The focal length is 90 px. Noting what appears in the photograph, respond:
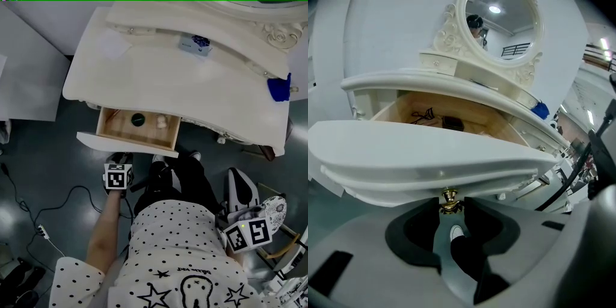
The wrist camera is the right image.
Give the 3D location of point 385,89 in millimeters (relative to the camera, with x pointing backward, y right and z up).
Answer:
(-141, -173, 153)

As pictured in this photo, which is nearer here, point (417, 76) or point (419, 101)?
point (417, 76)

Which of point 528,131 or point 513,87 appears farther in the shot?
point 513,87

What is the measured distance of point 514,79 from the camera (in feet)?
1.49

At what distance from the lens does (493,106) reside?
0.20m

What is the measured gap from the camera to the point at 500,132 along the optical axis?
285mm

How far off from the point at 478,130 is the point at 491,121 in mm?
59

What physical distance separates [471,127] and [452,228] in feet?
2.25

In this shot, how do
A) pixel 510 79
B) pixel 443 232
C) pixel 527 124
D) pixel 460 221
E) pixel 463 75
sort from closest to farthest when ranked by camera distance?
pixel 527 124 → pixel 463 75 → pixel 510 79 → pixel 443 232 → pixel 460 221

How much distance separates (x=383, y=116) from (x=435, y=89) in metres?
0.10

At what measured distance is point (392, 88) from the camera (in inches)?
4.82

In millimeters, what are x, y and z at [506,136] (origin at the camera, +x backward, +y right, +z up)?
(-255, 132, 50)

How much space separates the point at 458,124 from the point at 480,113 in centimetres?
9.1

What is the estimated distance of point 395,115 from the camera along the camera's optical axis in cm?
15.6

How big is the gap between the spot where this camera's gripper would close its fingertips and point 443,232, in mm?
671

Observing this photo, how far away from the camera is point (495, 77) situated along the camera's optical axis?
38.6 centimetres

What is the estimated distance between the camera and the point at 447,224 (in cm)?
57.0

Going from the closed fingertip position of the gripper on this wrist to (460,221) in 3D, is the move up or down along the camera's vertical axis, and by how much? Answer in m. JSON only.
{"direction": "down", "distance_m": 0.472}

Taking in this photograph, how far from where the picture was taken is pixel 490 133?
1.088 feet

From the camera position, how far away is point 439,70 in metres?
0.31

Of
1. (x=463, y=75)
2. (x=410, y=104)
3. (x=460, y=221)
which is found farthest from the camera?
(x=460, y=221)

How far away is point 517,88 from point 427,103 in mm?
513

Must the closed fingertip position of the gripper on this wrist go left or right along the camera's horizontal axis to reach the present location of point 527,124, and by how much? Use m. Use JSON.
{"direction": "right", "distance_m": 0.221}

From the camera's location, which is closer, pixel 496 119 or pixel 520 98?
pixel 496 119

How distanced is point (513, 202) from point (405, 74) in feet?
4.30

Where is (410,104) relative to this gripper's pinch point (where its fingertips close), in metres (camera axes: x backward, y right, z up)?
(-0.112, -0.143, 0.201)

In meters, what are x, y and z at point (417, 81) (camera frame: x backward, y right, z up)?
(-0.122, -0.075, 0.129)
